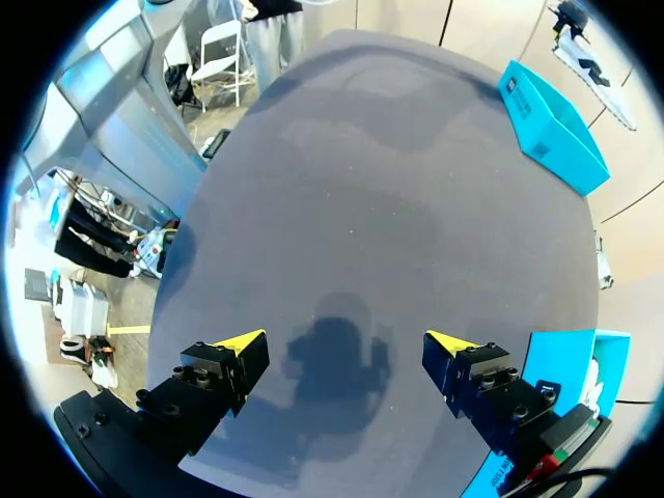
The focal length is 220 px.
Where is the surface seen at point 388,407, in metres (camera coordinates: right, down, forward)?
(0.056, 0.204, 0.239)

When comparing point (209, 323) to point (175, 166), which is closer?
point (209, 323)

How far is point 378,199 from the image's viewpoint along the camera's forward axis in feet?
1.030

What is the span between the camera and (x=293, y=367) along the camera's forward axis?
0.832 feet

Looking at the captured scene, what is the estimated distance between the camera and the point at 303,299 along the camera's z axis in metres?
0.277

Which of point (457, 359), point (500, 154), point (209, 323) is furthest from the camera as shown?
point (500, 154)

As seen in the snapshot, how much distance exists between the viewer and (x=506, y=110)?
0.402 meters

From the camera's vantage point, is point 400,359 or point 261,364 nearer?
point 261,364

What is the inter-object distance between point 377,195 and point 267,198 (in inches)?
6.65

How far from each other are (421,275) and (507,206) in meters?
0.228

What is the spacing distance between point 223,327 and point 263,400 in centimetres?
11.9

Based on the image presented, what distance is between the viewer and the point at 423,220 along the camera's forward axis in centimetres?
30.6

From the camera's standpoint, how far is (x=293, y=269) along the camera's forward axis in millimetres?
287

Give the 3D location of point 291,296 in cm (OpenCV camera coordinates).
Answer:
(-7.3, 5.4, 27.8)

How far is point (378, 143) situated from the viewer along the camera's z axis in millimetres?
344

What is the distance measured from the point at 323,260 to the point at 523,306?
336 millimetres

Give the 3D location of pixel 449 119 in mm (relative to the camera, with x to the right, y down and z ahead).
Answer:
(224, -294, 369)

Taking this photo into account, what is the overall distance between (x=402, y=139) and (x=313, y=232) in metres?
0.235

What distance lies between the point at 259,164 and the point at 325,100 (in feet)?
0.683

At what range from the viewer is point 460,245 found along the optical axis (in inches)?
11.64

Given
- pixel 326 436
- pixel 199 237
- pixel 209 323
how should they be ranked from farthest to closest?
pixel 199 237
pixel 209 323
pixel 326 436

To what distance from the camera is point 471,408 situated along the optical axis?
54 millimetres
